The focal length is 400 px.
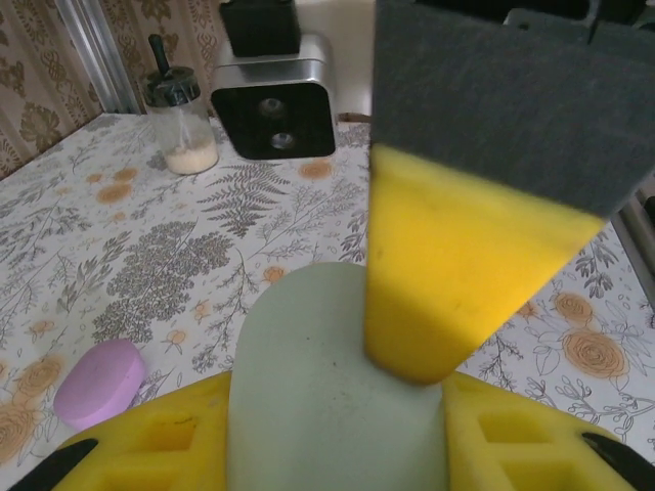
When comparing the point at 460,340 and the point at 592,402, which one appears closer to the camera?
the point at 460,340

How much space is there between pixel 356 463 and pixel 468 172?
4.8 cm

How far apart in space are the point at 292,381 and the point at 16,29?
687 millimetres

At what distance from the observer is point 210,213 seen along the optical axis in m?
0.42

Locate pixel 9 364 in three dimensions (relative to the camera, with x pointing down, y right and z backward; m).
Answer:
(0.089, -0.241, -0.295)

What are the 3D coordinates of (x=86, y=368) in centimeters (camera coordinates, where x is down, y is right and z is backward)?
(8.1, -16.1, -25.9)

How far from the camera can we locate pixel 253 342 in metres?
0.08

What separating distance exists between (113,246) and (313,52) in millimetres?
346

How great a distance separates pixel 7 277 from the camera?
36.8 centimetres

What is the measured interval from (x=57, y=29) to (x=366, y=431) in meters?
0.74

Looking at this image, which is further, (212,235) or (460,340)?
(212,235)

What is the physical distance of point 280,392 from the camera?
0.07 metres

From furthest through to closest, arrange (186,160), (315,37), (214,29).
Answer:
1. (214,29)
2. (186,160)
3. (315,37)

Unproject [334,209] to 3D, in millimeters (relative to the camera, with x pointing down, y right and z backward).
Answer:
(-39, 3, -417)

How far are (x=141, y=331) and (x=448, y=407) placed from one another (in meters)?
0.30

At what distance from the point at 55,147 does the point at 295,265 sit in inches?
17.74

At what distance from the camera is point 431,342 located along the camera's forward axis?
0.212 ft

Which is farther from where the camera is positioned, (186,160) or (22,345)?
(186,160)

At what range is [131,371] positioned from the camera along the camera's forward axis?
0.26 metres

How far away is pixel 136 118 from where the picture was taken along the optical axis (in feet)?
2.08

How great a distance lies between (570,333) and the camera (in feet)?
0.94

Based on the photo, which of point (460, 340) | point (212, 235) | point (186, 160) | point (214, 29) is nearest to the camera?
point (460, 340)

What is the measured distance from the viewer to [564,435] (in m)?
0.06
